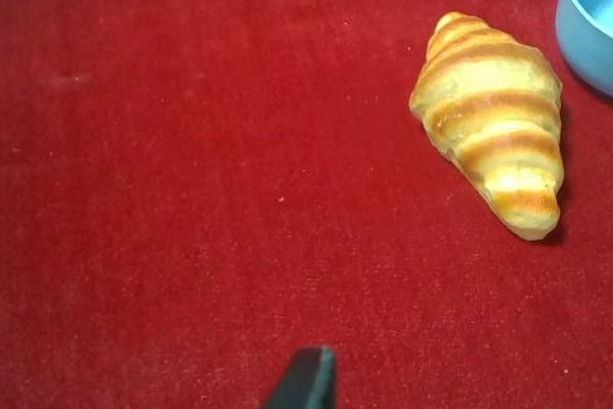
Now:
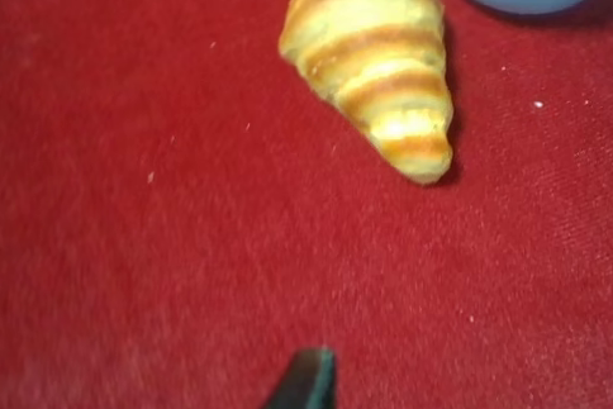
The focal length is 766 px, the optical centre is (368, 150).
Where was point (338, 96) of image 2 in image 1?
[458, 150]
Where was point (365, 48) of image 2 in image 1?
[489, 108]
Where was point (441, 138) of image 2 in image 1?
[551, 197]
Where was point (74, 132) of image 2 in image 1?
[220, 154]
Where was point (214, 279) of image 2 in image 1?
[325, 295]
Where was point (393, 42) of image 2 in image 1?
[515, 105]
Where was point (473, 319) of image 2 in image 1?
[566, 372]
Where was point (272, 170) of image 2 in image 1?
[389, 208]
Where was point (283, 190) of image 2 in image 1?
[396, 227]
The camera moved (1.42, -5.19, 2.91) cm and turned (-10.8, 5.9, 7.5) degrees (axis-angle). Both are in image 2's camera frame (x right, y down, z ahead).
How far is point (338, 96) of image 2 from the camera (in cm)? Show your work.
Same point in image 1: (458, 150)
Lens distortion: small
With the camera's turn undone = (458, 150) rotated by (10.8, -5.9, -7.5) degrees = (369, -2)
Disparity in y = -2 - 96 = -98 px
Pixels from centre = -2 - 150 = -152 px
Depth = (focal length * move down - pixels from centre * move ahead) / disparity = (766 * (-5.19) - (-152) * 2.91) / (-98) = (-3975.54 - (-442.32)) / (-98) = -3533.22 / (-98) = 36.1 cm
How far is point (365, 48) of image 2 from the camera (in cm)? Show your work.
Same point in image 1: (489, 108)
Lens distortion: small
With the camera's turn undone = (489, 108) rotated by (10.8, -5.9, -7.5) degrees = (395, -49)
Disparity in y = -49 - 48 = -97 px
Pixels from centre = -49 - 150 = -199 px
Depth = (focal length * move down - pixels from centre * move ahead) / disparity = (766 * (-5.19) - (-199) * 2.91) / (-97) = (-3975.54 - (-579.09)) / (-97) = -3396.45 / (-97) = 35.0 cm
